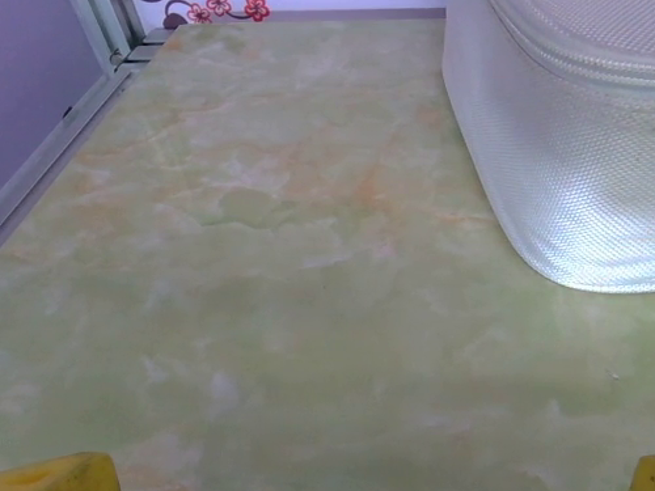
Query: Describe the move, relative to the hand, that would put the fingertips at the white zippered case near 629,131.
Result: Go 75 mm right, 39 mm up and 87 mm forward.
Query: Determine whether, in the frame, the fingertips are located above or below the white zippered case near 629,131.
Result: The fingertips appear below the white zippered case near 629,131 in the frame.
